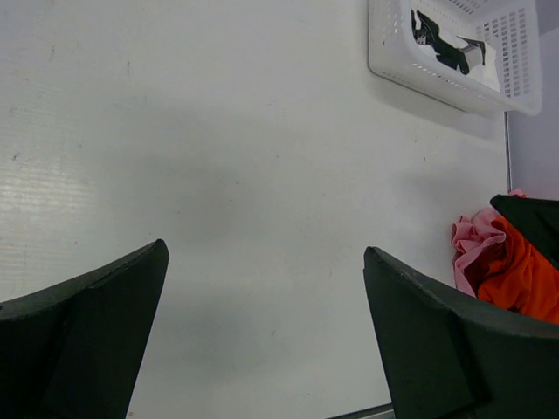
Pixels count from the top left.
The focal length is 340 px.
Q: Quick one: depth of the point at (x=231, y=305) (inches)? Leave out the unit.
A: 14.8
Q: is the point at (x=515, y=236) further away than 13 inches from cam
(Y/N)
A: Y.
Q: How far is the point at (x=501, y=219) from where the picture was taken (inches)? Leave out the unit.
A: 22.2
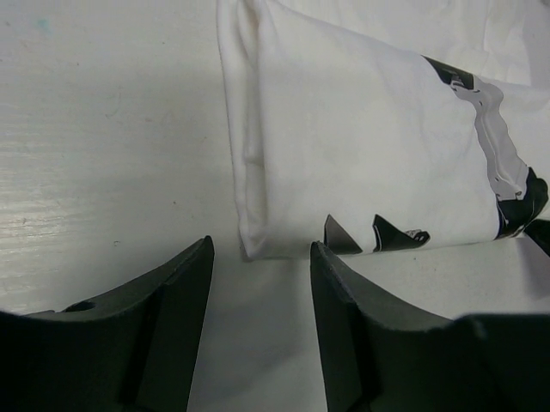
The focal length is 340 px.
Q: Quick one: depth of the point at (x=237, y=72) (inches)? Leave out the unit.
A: 6.6
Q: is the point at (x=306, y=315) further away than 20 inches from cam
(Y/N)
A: N.
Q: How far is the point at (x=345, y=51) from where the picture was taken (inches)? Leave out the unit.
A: 6.4
